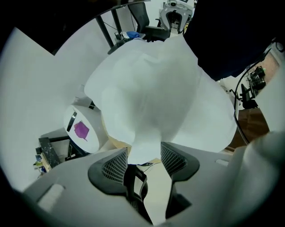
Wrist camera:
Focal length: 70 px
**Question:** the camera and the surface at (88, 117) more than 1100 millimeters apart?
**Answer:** Nope.

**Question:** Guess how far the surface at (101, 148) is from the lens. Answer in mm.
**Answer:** It's roughly 959 millimeters from the lens.

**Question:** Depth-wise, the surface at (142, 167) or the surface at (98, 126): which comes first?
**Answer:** Should be the surface at (98, 126).

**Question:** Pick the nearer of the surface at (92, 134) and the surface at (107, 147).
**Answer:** The surface at (92, 134) is closer to the camera.

